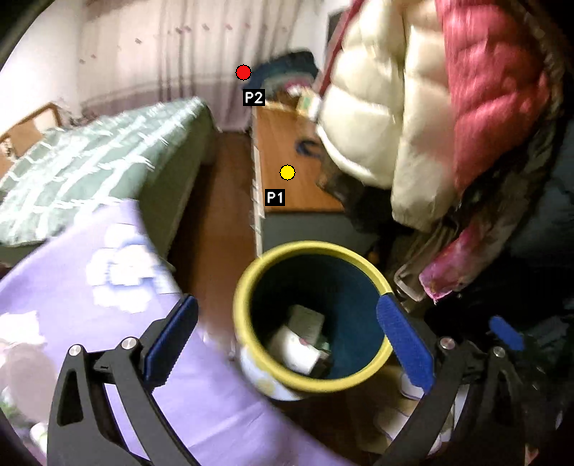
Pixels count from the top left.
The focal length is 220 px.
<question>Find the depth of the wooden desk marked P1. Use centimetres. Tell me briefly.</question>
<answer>The wooden desk marked P1 sits about 79.0 cm away.</answer>
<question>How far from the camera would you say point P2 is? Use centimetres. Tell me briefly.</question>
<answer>The camera is 208.7 cm from point P2.</answer>
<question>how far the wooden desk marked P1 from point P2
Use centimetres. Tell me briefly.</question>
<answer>I'd say 222.9 cm.</answer>
